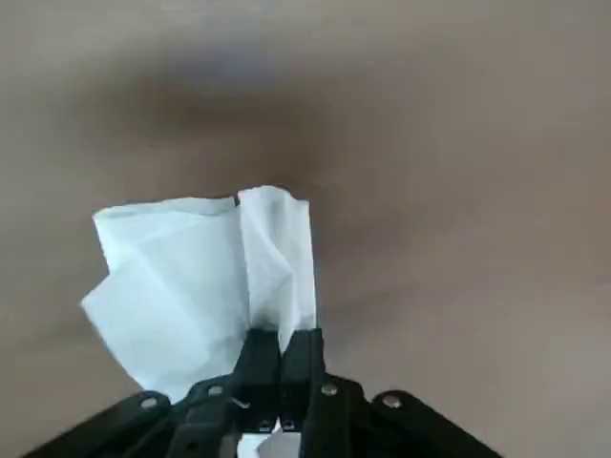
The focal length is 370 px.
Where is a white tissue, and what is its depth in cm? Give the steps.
Location: (204, 269)
Opposite edges: (86, 312), (313, 281)
Span in the image = sqrt((313 - 86)^2 + (312 - 281)^2) = 229 px
Real span: about 9.6 cm
Distance = focal length * real span / span in the image = 370 * 9.6 / 229 = 15.5 cm
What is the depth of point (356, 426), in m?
0.091
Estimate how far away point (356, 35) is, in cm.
12.7
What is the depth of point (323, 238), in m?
0.156
